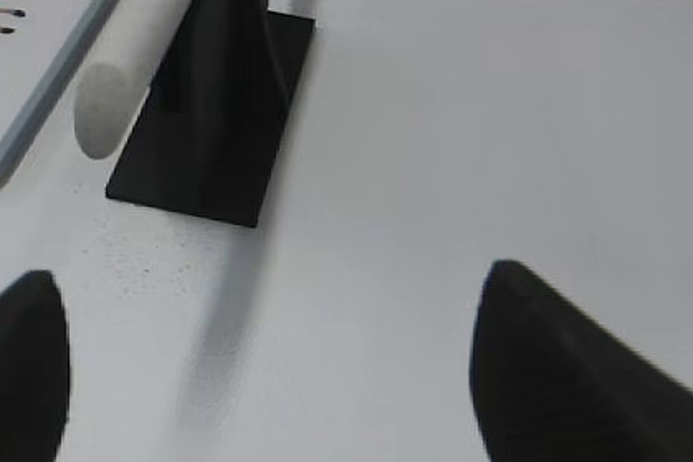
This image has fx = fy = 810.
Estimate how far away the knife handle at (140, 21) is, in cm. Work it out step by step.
Actual span: about 2.2 cm
Edge pixels: (115, 9), (173, 37)
Span in pixels = sqrt((173 - 115)^2 + (37 - 9)^2) = 64 px
Distance from the camera = focal length * actual span / span in pixels = 810 * 2.2 / 64 = 27.8 cm
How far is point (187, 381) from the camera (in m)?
0.353
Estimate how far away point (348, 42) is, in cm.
49.6
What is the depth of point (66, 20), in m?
0.483
